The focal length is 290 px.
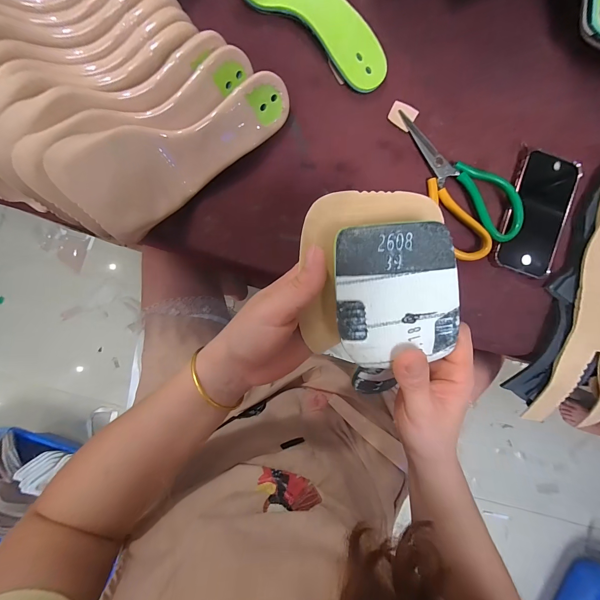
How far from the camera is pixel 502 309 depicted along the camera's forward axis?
14.54 inches

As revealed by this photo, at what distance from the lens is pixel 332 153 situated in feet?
1.116

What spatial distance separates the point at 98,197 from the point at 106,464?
0.705ft

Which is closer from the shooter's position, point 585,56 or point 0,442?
point 585,56

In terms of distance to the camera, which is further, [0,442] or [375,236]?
[0,442]

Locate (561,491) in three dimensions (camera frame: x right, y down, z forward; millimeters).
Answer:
(1021, 746, 1138)

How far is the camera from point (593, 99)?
0.367 meters

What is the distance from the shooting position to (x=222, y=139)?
297mm

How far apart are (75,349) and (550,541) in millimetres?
1886

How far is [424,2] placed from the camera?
0.349 metres

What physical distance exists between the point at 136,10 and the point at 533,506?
170.9 centimetres

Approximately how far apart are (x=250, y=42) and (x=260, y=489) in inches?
18.27

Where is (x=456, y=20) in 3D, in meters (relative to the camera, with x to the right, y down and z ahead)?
(0.193, -0.343, 0.353)

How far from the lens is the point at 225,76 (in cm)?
29.8

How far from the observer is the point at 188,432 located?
0.230 meters

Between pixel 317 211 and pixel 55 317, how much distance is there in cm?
112.7

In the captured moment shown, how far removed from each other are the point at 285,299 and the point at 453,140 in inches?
12.79

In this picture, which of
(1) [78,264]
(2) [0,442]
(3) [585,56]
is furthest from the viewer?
(1) [78,264]

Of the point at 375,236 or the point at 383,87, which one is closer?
the point at 375,236

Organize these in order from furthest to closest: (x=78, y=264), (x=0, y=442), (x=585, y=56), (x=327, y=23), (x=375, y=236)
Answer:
(x=78, y=264) → (x=0, y=442) → (x=585, y=56) → (x=327, y=23) → (x=375, y=236)

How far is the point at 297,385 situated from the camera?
1.466ft

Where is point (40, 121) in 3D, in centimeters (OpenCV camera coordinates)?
(-20.3, -14.0, 22.4)

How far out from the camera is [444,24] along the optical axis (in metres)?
0.353
